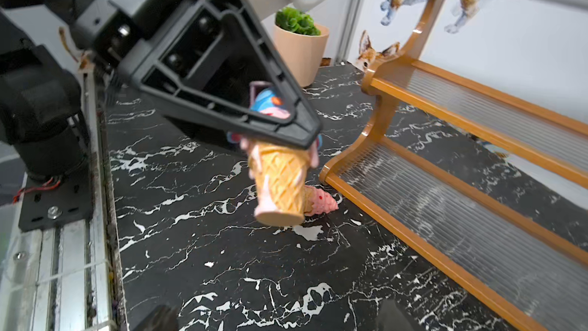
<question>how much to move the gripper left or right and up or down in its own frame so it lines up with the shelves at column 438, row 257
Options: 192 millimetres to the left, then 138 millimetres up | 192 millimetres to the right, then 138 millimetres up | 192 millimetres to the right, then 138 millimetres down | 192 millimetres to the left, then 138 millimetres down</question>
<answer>192 millimetres to the right, then 138 millimetres down</answer>
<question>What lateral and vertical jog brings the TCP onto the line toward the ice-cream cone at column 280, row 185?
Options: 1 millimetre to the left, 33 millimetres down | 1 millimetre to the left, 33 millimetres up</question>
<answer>1 millimetre to the left, 33 millimetres up</answer>
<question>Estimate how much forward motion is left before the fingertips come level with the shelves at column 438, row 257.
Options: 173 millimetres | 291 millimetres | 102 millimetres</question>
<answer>173 millimetres</answer>
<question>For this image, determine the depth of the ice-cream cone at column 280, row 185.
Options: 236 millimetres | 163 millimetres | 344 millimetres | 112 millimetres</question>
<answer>112 millimetres</answer>
